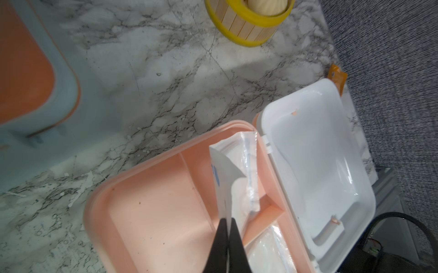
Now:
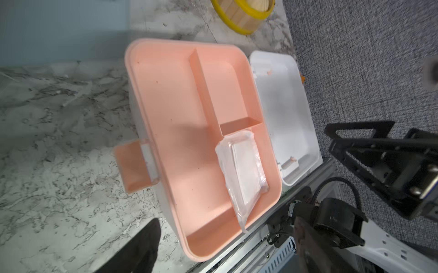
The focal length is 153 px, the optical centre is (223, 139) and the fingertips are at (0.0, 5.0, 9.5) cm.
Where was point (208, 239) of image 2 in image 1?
out of view
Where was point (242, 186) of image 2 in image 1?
out of view
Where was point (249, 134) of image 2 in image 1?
[271, 228]
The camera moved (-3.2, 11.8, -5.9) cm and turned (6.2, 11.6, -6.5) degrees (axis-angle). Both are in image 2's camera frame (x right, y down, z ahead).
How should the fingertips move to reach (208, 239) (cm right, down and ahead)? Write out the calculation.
Match in image 1: out of view, so can't triangulate
Depth ≈ 17.2 cm
Right of the camera ≈ -1.8 cm
Down from the camera ≈ 10.6 cm
Offset = (right, down, depth) − fingertips = (-1.8, 10.6, 17.2) − (0.0, 5.0, 9.5) = (-1.8, 5.6, 7.7) cm
Would closing now pinch that exact spot? no
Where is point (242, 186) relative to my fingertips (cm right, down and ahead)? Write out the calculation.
Match in image 1: out of view, so can't triangulate
Depth ≈ 18.2 cm
Right of the camera ≈ 2.3 cm
Down from the camera ≈ 5.2 cm
Offset = (right, down, depth) − fingertips = (2.3, 5.2, 18.2) − (0.0, 5.0, 9.5) = (2.3, 0.2, 8.7) cm
Would closing now pinch that exact spot? no
